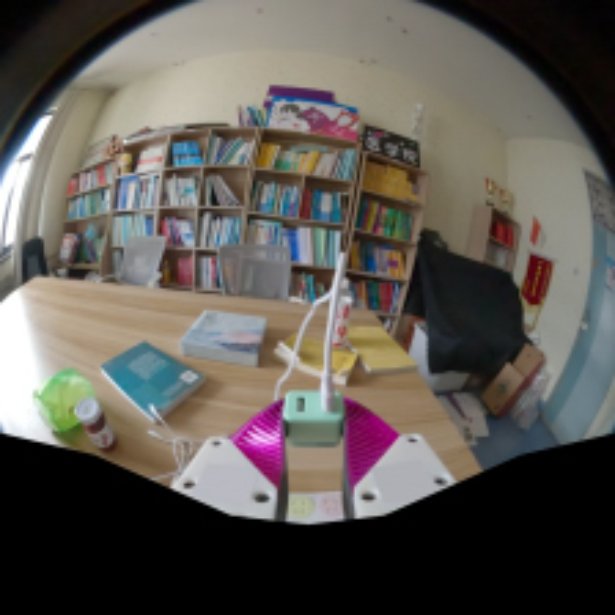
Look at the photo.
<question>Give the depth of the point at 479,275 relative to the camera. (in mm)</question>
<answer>Somewhere near 1866 millimeters.</answer>
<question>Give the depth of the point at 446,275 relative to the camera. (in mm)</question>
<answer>Somewhere near 1793 millimeters.</answer>
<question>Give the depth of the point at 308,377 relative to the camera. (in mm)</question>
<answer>Somewhere near 577 millimeters.</answer>
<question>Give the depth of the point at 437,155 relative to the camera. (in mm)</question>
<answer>Somewhere near 1773 millimeters.</answer>
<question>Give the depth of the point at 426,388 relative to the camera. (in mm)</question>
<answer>Somewhere near 578 millimeters.</answer>
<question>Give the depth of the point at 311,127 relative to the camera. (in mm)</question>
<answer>Somewhere near 1483 millimeters.</answer>
